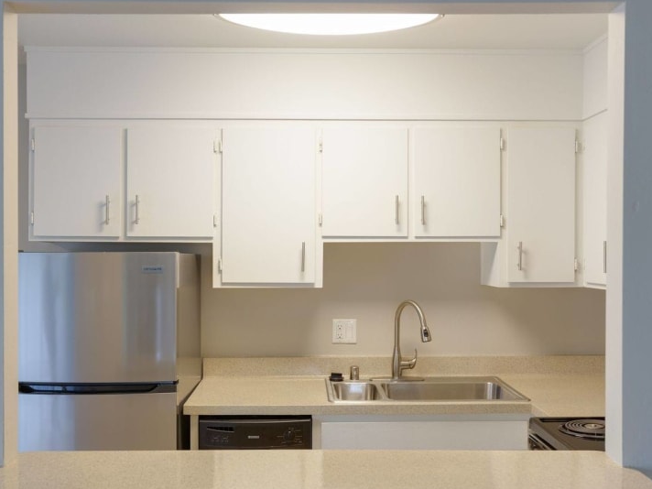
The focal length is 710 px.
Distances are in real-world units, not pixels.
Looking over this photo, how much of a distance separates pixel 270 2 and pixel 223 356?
7.47 ft

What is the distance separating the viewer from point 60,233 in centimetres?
304

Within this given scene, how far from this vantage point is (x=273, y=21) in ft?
8.75

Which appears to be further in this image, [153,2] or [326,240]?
[326,240]

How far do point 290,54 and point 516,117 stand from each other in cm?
103

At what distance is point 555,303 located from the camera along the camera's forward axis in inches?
141

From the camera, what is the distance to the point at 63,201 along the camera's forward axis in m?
3.04

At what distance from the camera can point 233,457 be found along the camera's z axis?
1549mm

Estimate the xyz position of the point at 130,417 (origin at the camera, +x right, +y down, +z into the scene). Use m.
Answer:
(-0.76, 0.67, 2.70)

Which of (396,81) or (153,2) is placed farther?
(396,81)

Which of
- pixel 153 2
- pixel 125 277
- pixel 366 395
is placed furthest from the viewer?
pixel 366 395

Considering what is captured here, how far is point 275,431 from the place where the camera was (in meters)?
2.79

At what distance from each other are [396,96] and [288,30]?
0.64 m

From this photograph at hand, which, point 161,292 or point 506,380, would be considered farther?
point 506,380

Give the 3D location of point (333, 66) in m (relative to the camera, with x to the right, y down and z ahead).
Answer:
(0.03, -0.78, 3.10)

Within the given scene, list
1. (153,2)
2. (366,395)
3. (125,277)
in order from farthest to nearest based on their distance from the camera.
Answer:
(366,395)
(125,277)
(153,2)

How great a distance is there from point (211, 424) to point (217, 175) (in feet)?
3.47

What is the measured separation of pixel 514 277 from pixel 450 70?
0.96 metres

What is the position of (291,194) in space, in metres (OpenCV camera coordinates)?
(-0.15, -0.22, 3.09)

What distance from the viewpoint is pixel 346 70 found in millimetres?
3106

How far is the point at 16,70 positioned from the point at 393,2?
2.73ft

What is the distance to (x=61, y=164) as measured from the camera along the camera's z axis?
3.04 m

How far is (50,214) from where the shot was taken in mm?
3034
